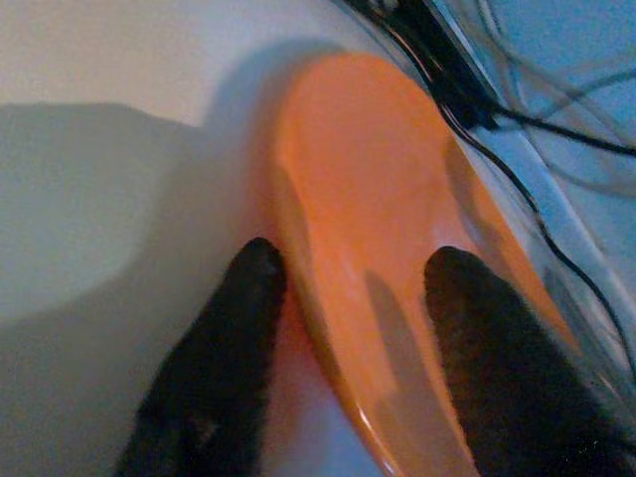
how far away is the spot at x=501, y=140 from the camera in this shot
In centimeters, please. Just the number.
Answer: 38.8
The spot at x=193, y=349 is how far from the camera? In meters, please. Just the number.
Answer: 0.065
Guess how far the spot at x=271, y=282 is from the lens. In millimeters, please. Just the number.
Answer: 84
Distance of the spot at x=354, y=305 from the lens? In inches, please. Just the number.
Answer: 4.9
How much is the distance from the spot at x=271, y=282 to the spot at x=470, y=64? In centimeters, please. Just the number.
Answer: 34.2
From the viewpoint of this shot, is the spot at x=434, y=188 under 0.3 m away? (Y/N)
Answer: Y
